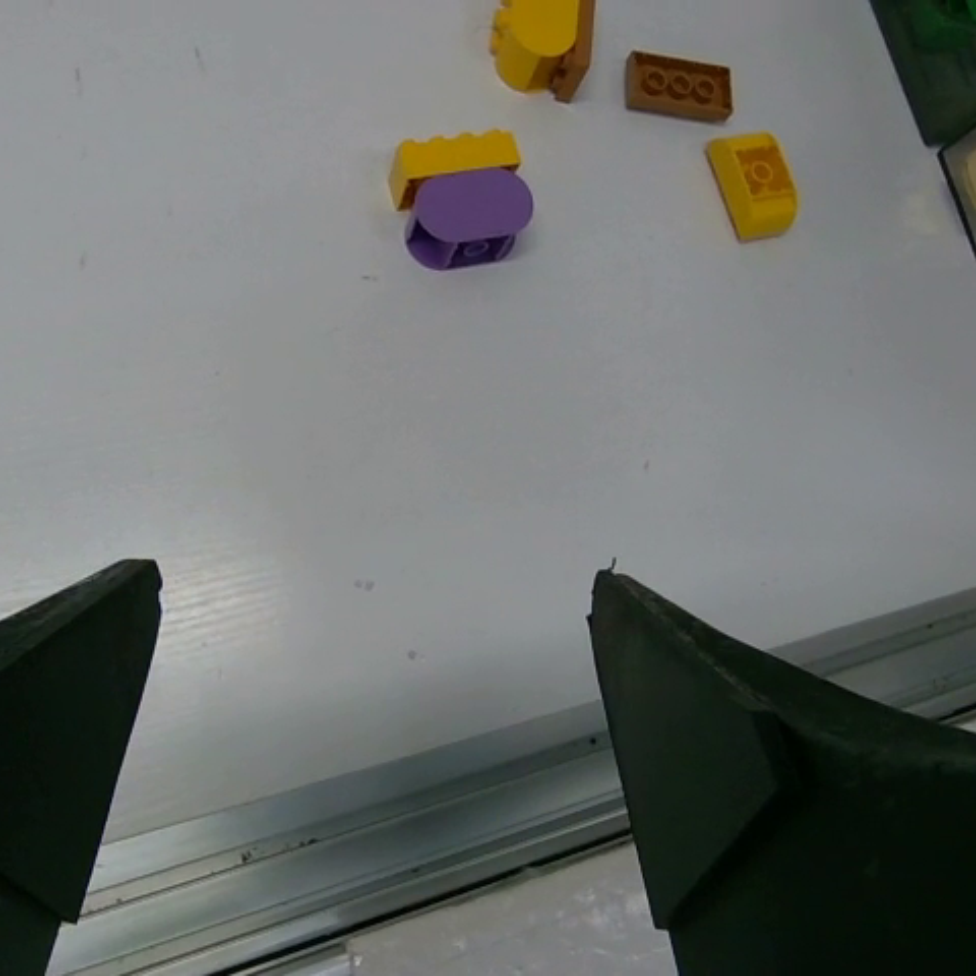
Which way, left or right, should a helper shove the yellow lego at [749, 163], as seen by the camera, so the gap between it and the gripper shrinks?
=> Left
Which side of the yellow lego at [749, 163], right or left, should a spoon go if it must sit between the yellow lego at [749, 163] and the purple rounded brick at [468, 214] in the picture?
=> Left
